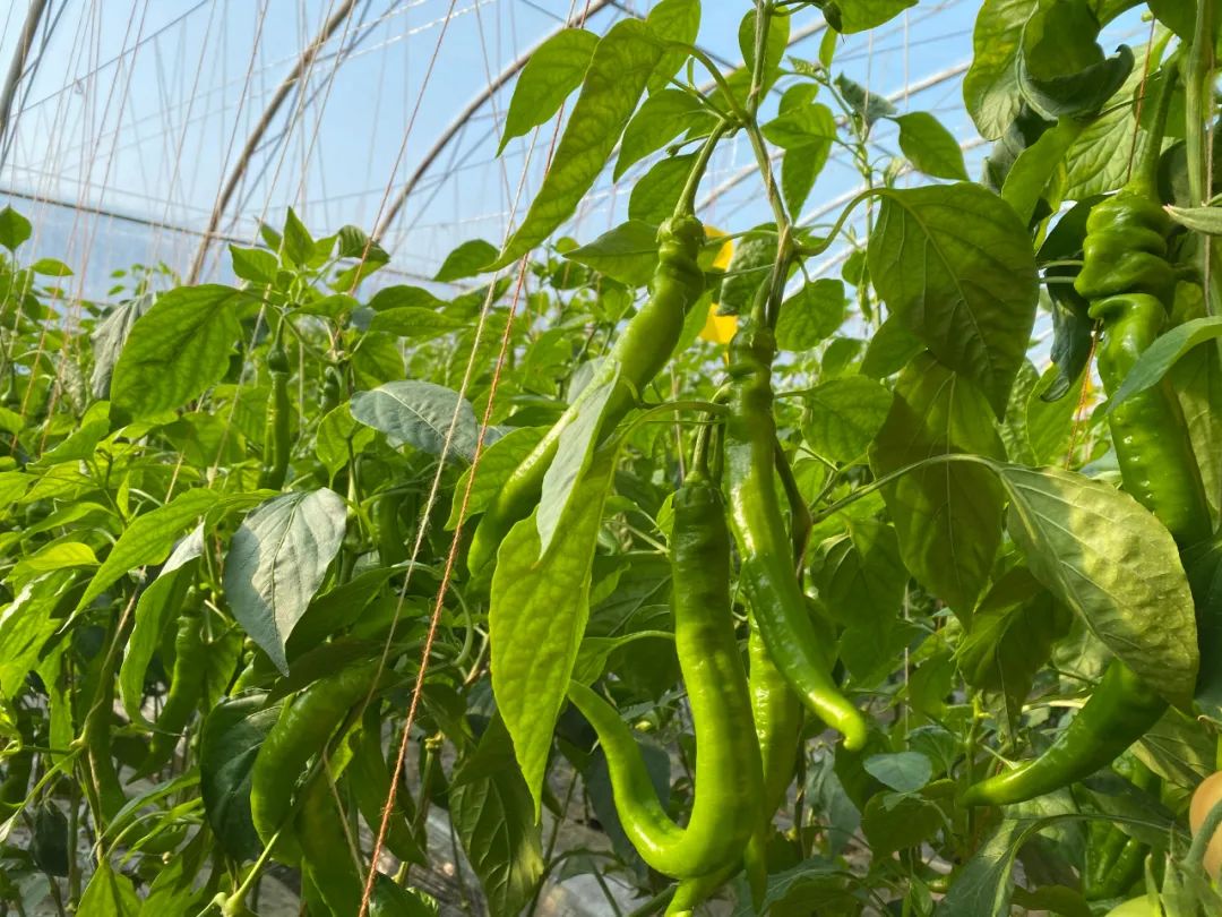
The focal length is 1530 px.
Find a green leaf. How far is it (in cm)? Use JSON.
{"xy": [543, 622], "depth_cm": 46.1}
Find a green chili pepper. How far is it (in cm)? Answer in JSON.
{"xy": [1143, 460], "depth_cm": 48.6}
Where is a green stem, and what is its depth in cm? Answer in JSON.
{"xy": [699, 171], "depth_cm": 51.5}
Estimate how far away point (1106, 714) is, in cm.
47.9
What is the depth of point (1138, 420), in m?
0.484
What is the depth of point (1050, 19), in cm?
56.8
